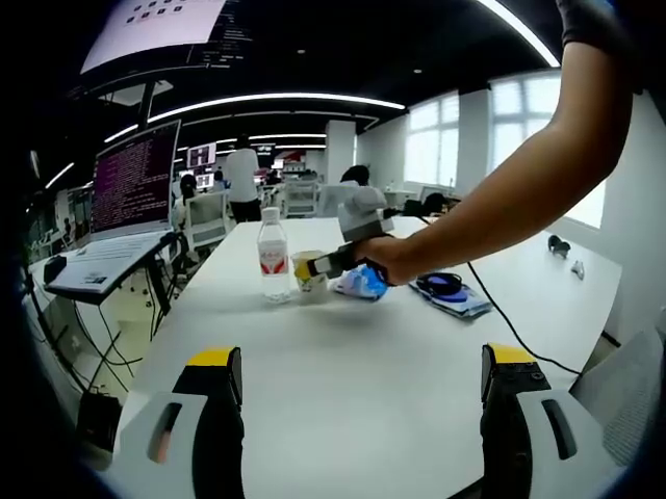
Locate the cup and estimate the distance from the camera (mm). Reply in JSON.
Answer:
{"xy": [305, 272], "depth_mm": 367}

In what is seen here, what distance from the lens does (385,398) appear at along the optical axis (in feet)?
0.717

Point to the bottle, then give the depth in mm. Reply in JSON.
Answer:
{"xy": [274, 255], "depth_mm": 362}

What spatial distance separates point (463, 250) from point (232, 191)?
287.7 cm

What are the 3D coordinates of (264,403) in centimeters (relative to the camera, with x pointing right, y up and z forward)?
(-10.4, -17.0, 19.7)

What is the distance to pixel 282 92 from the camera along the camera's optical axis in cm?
326.7

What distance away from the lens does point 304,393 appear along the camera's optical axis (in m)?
0.220

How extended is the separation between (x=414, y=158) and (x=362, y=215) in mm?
4519

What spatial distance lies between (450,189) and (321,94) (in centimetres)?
294.3

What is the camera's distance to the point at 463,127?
2.726 meters

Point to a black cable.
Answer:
[511,327]

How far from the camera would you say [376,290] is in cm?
43.4

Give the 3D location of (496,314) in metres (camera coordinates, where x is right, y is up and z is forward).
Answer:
(0.288, -0.118, 0.373)

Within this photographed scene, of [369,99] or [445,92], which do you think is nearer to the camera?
[445,92]

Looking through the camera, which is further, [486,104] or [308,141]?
[308,141]

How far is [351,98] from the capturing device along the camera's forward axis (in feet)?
11.532

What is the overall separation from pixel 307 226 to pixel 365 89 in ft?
13.976

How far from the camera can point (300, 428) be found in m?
0.173

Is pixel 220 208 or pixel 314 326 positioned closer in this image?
pixel 314 326

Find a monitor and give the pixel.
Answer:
[135, 182]

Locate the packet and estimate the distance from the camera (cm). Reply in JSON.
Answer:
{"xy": [364, 283], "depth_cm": 43.5}

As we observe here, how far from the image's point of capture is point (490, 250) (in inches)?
8.36
